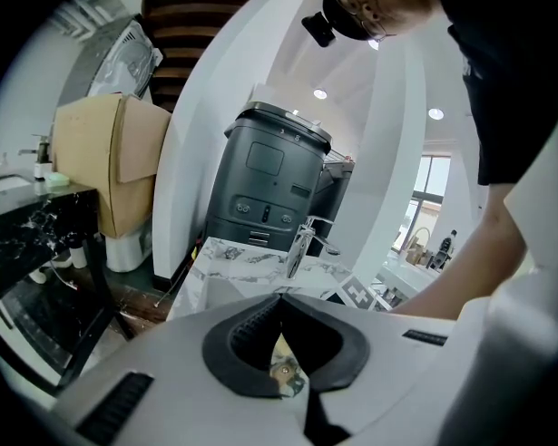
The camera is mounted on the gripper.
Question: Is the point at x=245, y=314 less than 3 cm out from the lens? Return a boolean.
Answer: False

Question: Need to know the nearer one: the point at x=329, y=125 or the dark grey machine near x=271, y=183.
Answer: The dark grey machine near x=271, y=183.

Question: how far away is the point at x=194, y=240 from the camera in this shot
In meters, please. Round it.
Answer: 0.93 m.

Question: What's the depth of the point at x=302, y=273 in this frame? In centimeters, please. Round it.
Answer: 39 cm.

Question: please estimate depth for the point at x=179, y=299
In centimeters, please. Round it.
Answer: 14 cm.

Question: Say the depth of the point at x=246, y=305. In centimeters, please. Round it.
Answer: 8 cm.

